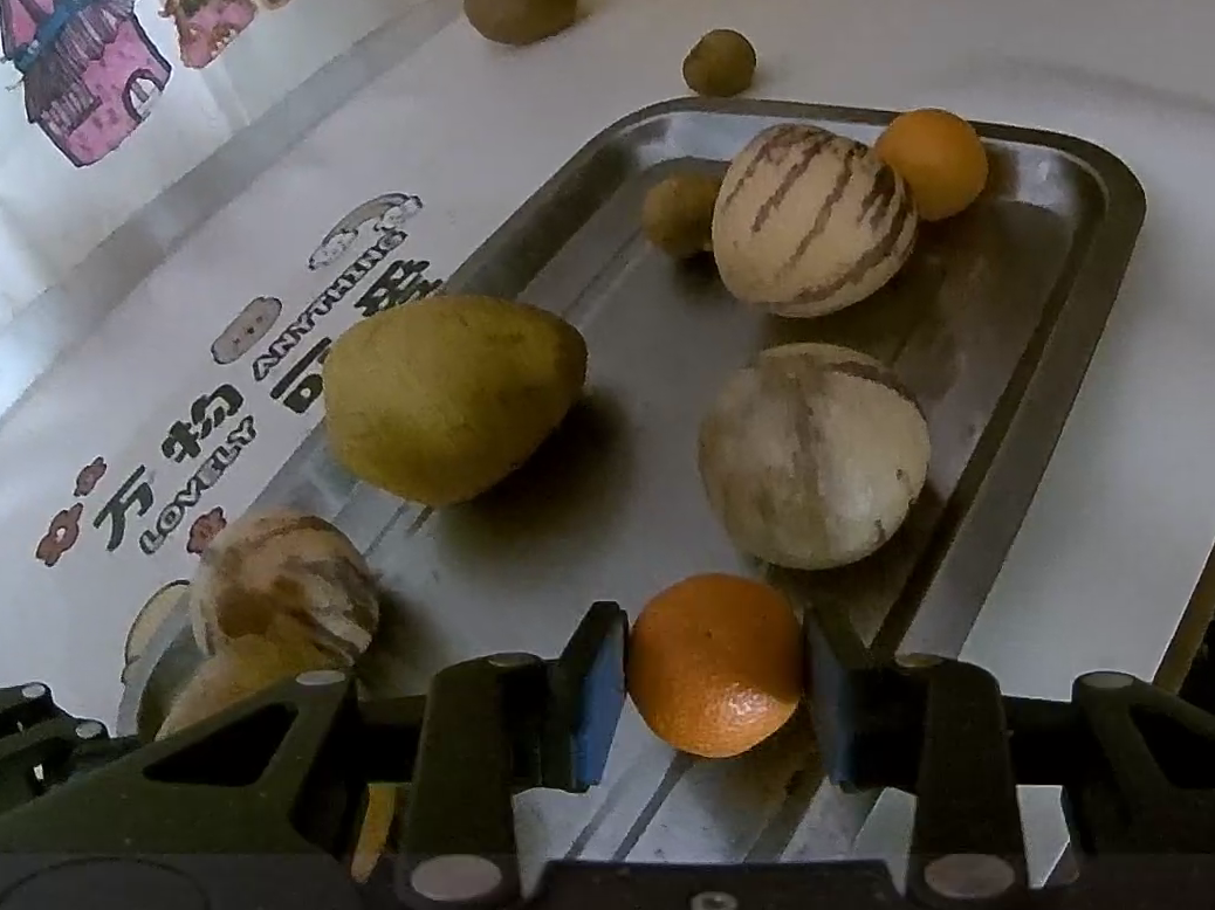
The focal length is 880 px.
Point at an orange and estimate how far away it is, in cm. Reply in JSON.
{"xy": [718, 663], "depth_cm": 12.9}
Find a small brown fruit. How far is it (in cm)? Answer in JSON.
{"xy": [720, 63], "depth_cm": 32.3}
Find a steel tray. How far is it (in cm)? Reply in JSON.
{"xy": [1080, 312], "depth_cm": 19.4}
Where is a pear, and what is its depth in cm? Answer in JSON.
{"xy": [448, 394], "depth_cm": 20.3}
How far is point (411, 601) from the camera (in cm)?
22.0
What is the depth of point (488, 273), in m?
0.287
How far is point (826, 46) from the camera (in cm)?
34.1
